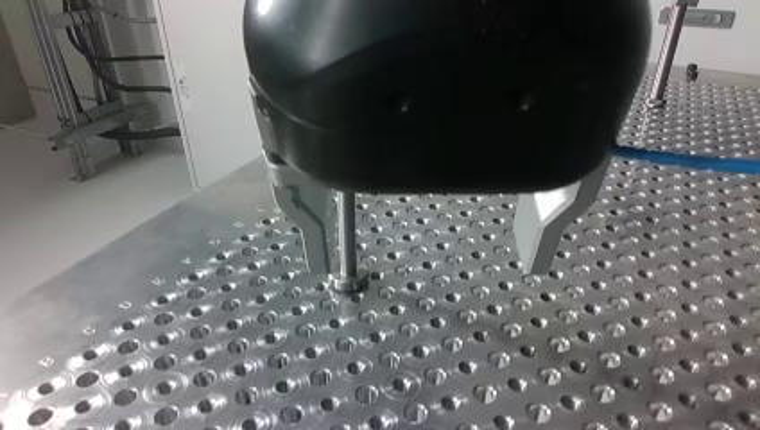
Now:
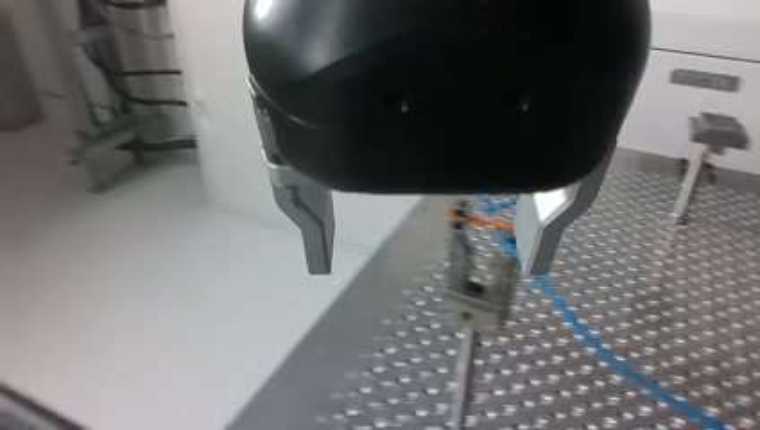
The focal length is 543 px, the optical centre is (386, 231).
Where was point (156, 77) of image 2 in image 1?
[142, 63]
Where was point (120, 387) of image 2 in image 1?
hidden
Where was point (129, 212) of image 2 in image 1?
[111, 198]
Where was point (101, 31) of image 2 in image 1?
[85, 15]
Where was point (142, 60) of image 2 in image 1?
[127, 45]
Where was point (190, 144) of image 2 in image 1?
[176, 131]
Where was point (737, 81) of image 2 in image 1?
[733, 16]
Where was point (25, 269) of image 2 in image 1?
[0, 251]
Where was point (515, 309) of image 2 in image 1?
hidden
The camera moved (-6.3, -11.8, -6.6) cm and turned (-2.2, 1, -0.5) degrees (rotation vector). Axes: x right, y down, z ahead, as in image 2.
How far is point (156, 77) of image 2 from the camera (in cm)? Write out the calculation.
Same point in image 1: (142, 63)
Lens distortion: small
With the camera's turn undone = (142, 63) rotated by (2.2, -1, 0.5) degrees = (129, 36)
Parallax in y = 36 - 77 = -41 px
Pixels from centre = 36 - 231 = -195 px
Depth = (focal length * move down - pixels from centre * move ahead) / parallax = (543 * (-11.8) - (-195) * (-6.6)) / (-41) = (-6407.4 - 1287) / (-41) = -7694.4 / (-41) = 187.7 cm
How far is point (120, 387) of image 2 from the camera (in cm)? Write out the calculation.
Same point in image 1: hidden, so can't triangulate
Depth: about 120.3 cm
